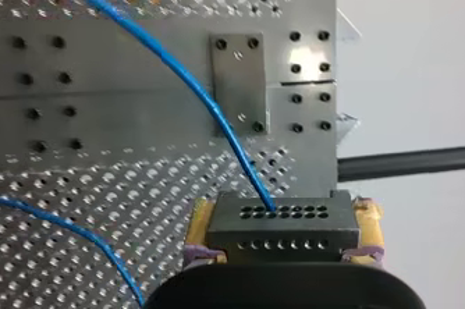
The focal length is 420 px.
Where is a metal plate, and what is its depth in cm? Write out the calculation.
Position in the image: (237, 80)
Opposite edges: (235, 34), (241, 135)
Size in pixels = √((241 − 235)² + (135 − 34)²) = 101 px
Physical size ≈ 9.7 cm
Depth = focal length × physical size ÷ size in pixels = 420 × 9.7 ÷ 101 = 40.3 cm
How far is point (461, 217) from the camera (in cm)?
53.8
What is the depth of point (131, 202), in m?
0.413
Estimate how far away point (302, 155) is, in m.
0.441
